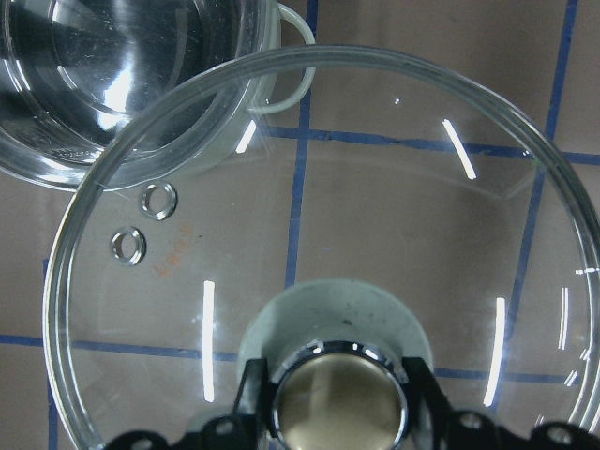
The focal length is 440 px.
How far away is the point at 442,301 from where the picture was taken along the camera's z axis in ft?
1.44

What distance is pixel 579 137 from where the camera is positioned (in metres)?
0.41

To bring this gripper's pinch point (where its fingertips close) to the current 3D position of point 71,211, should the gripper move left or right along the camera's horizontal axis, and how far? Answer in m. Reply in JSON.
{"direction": "left", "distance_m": 0.108}

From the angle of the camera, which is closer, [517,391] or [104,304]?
[104,304]

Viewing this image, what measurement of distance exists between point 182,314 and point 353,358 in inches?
11.94

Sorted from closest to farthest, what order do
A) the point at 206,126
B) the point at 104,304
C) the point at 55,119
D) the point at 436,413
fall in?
the point at 436,413
the point at 206,126
the point at 55,119
the point at 104,304

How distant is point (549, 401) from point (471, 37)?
0.38m

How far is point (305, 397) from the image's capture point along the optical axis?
0.13 metres

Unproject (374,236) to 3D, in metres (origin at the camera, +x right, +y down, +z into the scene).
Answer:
(0.072, 0.010, 0.427)

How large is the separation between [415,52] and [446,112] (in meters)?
0.06

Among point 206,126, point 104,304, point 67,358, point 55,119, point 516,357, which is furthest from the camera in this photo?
point 516,357

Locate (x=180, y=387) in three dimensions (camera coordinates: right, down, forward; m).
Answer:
(-0.114, 0.153, 0.411)

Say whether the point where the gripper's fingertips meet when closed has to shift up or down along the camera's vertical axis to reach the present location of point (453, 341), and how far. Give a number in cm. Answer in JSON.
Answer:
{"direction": "down", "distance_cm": 6.0}

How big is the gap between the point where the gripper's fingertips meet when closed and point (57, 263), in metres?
0.12

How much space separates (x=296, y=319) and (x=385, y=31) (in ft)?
1.08

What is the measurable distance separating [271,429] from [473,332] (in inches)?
14.56

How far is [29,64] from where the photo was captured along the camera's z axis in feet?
1.16

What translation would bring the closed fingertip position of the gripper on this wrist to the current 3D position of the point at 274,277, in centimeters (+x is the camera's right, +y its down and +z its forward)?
(-3.9, -0.6, 27.4)

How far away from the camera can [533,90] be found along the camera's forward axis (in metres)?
0.40

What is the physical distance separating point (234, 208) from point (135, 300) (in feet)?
0.41

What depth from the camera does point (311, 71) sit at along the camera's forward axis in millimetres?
294

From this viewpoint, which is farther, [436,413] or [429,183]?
[429,183]

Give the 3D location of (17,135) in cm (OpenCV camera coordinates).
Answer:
(-20.1, -6.4, 30.7)

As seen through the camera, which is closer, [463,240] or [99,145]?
[99,145]

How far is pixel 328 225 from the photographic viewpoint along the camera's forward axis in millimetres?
425

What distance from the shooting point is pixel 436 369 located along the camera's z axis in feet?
1.48

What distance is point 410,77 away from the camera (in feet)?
0.60
